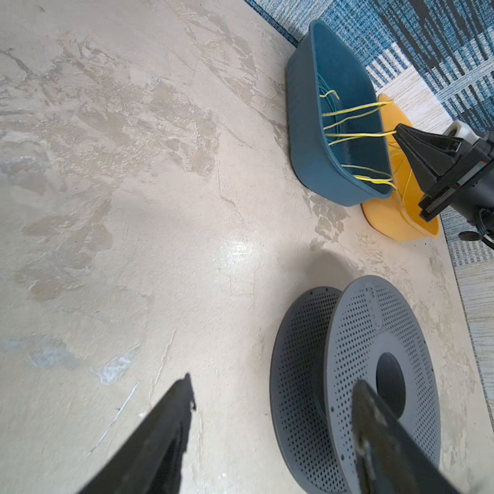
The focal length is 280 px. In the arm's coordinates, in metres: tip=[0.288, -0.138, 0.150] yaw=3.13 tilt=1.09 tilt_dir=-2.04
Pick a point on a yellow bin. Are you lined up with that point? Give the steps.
Yellow bin: at (393, 213)
Going straight down, the gripper lands at: (138, 392)
Error right in the picture ≈ 0.310 m
Error up in the picture ≈ 0.220 m
Picture right, in the arm's axes = (cos(yaw), sin(yaw)) = (cos(3.13), sin(3.13)) = (-1.000, 0.012)
Picture up, in the arm's axes = (-sin(yaw), cos(yaw)) = (-0.012, -1.000)
Move = error right · picture right + error up · picture up = 0.310 · (-1.000, 0.012) + 0.220 · (-0.012, -1.000) = (-0.313, -0.216) m
Goal = tip + move = (0.288, -0.138) + (-0.313, -0.216) = (-0.025, -0.354) m
Distance to move = √((-0.313)² + (-0.216)²) = 0.380 m
Lined up (within 0.02 m)? 0.380 ≥ 0.02, so no
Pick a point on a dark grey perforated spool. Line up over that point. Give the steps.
Dark grey perforated spool: at (297, 414)
Going straight down, the gripper lands at: (138, 392)
Error right in the picture ≈ 0.146 m
Error up in the picture ≈ -0.021 m
Picture right, in the arm's axes = (cos(yaw), sin(yaw)) = (cos(3.13), sin(3.13)) = (-1.000, 0.012)
Picture up, in the arm's axes = (-sin(yaw), cos(yaw)) = (-0.012, -1.000)
Move = error right · picture right + error up · picture up = 0.146 · (-1.000, 0.012) + (-0.021) · (-0.012, -1.000) = (-0.146, 0.023) m
Goal = tip + move = (0.288, -0.138) + (-0.146, 0.023) = (0.142, -0.115) m
Distance to move = √((-0.146)² + 0.023²) = 0.148 m
Already lined up (within 0.02 m)? 0.148 ≥ 0.02, so no
